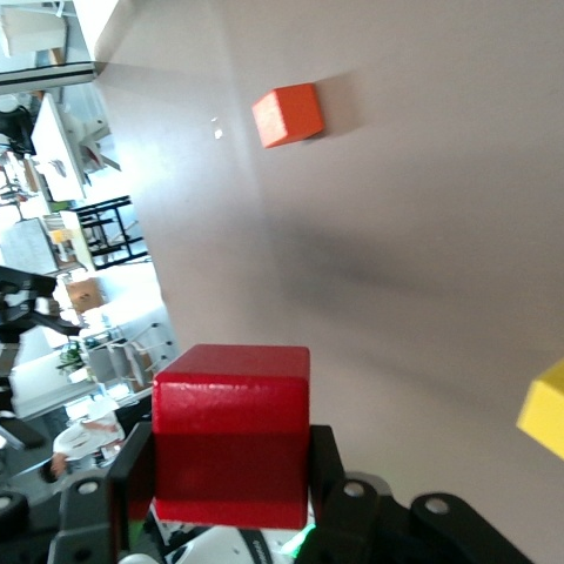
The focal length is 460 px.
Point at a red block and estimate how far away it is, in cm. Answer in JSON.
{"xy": [289, 114], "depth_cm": 44.9}
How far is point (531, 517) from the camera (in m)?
0.406
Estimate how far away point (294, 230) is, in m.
0.591
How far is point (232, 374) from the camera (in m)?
0.152
